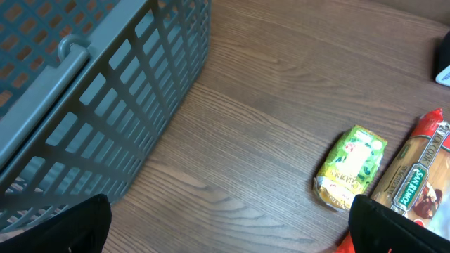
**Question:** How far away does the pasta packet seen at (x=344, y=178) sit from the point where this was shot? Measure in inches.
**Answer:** 13.6 in

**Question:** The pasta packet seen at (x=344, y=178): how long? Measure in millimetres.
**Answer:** 136 mm

